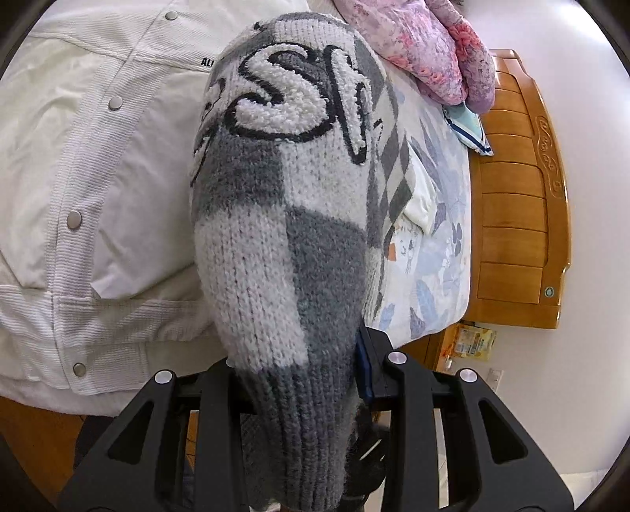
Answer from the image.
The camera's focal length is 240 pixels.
Prompt: Which of the grey-and-white sweater at pixel (284, 205) and the surface at (421, 88) is at the front, depth-wise?
Response: the grey-and-white sweater at pixel (284, 205)

Prompt: Does the surface at (174, 287) or the surface at (267, 180) sit farther from the camera?
Response: the surface at (174, 287)

Prompt: what is the distance from camera to the surface at (158, 121) minus the distance to the surface at (313, 251)
Response: 86 mm

